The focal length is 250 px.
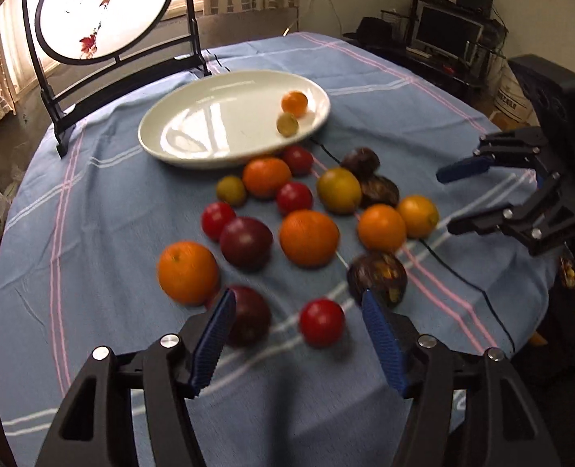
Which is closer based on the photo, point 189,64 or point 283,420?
point 283,420

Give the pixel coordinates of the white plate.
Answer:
(188,154)

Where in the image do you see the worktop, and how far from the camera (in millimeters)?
(99, 247), 197 millimeters

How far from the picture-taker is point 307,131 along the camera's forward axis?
0.790ft

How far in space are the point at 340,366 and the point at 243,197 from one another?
15.9 centimetres

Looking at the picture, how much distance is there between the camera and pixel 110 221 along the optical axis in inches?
8.55

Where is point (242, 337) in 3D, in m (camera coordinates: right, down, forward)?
(-0.027, 0.061, 0.137)

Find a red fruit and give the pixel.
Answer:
(322,323)

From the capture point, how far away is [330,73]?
17.20 inches

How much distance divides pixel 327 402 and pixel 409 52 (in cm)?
139.9

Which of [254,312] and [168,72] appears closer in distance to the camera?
[254,312]

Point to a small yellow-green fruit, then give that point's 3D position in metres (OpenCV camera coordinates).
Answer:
(288, 124), at (0.000, -0.122, 0.263)

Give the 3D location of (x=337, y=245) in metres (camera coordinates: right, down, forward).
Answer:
(0.036, 0.009, 0.179)

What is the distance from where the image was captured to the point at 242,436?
11.0 centimetres

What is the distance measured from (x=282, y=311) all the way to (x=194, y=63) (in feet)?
1.754

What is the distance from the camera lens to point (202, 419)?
0.120 metres

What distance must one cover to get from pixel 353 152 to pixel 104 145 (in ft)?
1.220

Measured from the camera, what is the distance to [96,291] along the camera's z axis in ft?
0.564

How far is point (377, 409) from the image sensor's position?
118 mm

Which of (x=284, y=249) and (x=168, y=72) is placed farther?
(x=168, y=72)

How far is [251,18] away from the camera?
873 mm
